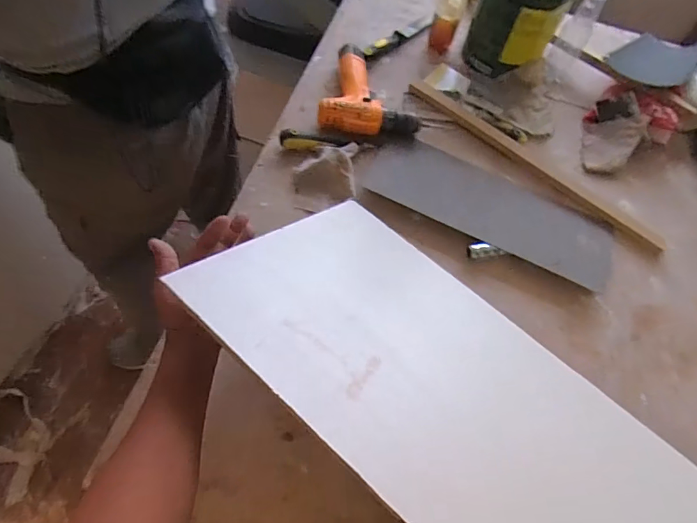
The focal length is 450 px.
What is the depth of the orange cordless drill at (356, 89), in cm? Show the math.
Edges: (317, 121), (419, 121)
Actual span ≈ 19.5 cm
Apparent span = 419 - 317 = 102 px
Depth = focal length · actual span / apparent span = 450 · 19.5 / 102 = 86.0 cm
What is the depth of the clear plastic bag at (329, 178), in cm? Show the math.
Edges: (325, 147), (325, 209)
Actual span ≈ 10.6 cm
Apparent span = 209 - 147 = 62 px
Depth = focal length · actual span / apparent span = 450 · 10.6 / 62 = 76.9 cm
